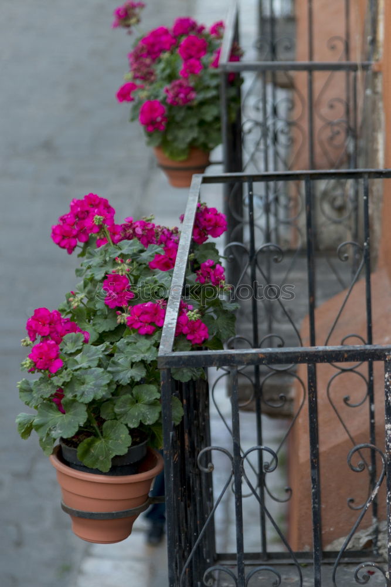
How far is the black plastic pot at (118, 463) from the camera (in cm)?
415.6
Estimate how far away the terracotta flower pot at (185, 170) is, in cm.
825.0
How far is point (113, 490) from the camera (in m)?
4.242
